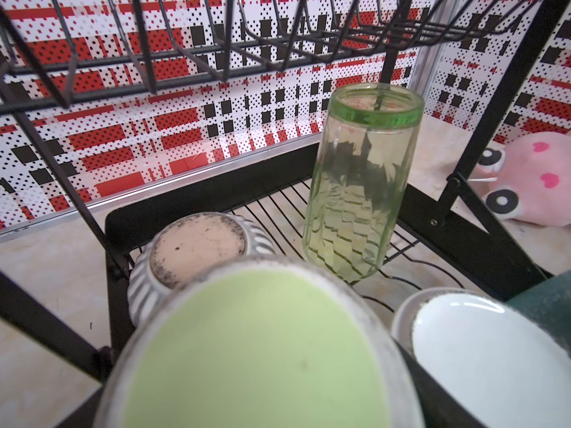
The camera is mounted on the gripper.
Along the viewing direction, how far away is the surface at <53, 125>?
292 mm
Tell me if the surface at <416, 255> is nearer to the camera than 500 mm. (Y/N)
Y
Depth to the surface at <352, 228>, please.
201 mm
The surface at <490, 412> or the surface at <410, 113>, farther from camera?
The surface at <410, 113>
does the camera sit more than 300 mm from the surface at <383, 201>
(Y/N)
N
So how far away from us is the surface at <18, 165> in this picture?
294 mm
